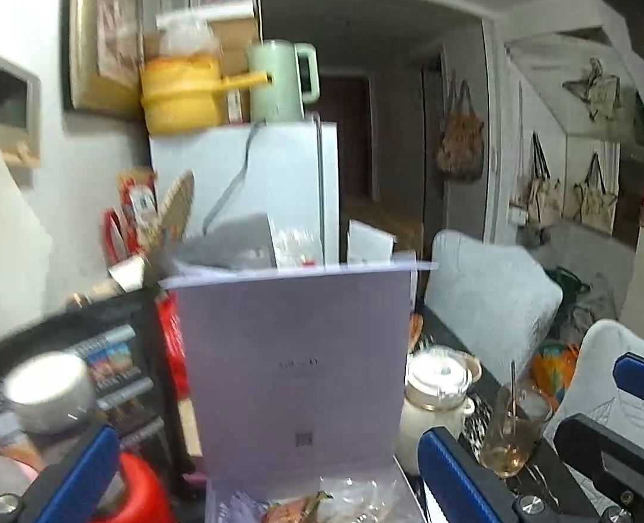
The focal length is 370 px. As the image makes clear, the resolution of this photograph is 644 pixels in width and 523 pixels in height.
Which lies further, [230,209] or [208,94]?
[230,209]

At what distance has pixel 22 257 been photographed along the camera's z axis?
349mm

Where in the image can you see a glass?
[512,430]

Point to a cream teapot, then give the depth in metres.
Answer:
(435,395), 0.365 metres

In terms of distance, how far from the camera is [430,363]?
0.39 metres

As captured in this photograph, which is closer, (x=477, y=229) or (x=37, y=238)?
(x=37, y=238)

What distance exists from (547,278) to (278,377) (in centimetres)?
56.2

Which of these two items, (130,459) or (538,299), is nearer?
(130,459)

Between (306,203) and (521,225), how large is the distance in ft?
4.88

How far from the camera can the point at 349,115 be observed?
368.4 cm

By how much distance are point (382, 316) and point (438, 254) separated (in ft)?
2.05

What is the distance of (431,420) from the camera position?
371mm

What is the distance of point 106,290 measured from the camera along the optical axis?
2.030ft

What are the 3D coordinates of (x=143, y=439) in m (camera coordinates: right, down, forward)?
(-0.173, 0.172, 0.294)

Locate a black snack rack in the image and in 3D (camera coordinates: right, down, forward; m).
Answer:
[113, 360], at (-0.188, 0.085, 0.281)

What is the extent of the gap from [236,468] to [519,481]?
1.264 feet

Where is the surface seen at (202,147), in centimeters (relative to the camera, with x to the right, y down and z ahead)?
(-30.4, -31.3, 89.7)

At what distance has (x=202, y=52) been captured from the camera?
30.90 inches

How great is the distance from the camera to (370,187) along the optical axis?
12.954 feet

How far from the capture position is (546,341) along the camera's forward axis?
1407 mm

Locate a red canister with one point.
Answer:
(130, 520)
